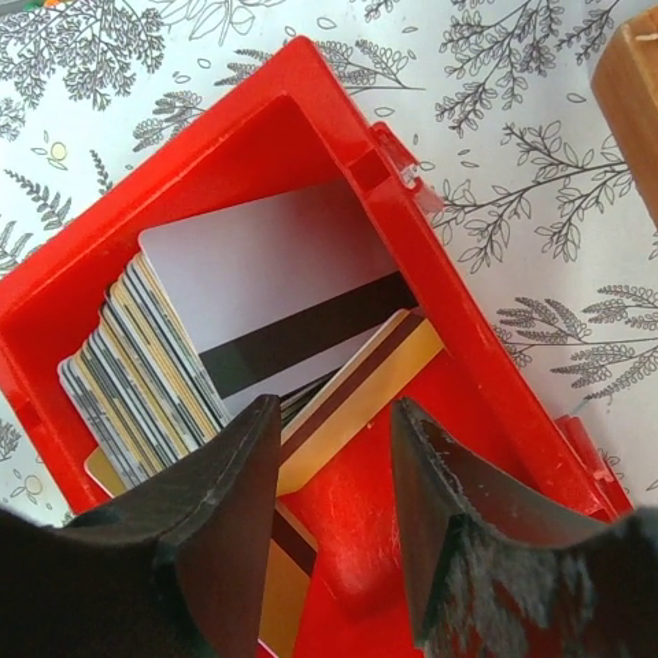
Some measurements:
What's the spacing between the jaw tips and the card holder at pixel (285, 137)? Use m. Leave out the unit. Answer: 0.069
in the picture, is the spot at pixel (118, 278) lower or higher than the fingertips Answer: higher
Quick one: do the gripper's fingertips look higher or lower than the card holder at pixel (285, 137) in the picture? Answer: lower
